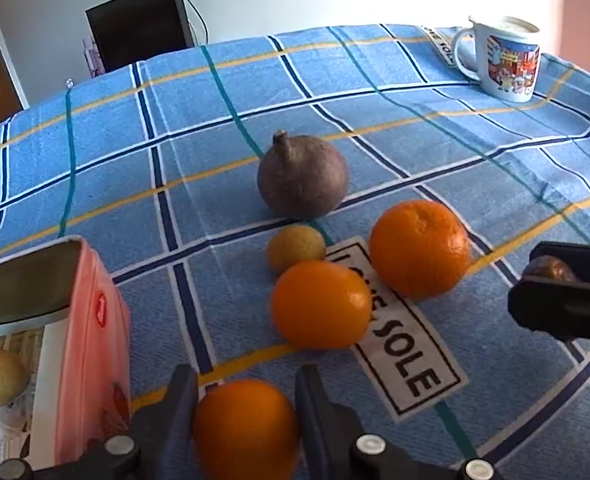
Is the small round orange located at (x=246, y=437) in front of the blue checked table located at (x=527, y=161), as seen from the camera? Answer in JSON. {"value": true}
Depth order question: does the point at (x=391, y=48) come after the point at (x=150, y=200) going away from the camera? Answer in JSON. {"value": true}
How much further from the camera does the point at (x=163, y=177) appear to be than the point at (x=67, y=381)? I need it in mm. A rough figure will do. Answer in JSON. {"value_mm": 171}
How much distance separates the camera from the point at (x=274, y=335)? I need it in mm. A rough figure will do. Answer in JSON. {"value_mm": 149}
I want to know how far the small round orange located at (x=246, y=437) is from the point at (x=150, y=200). I need it in mm. A rough figure will do. Answer in JSON. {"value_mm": 190}
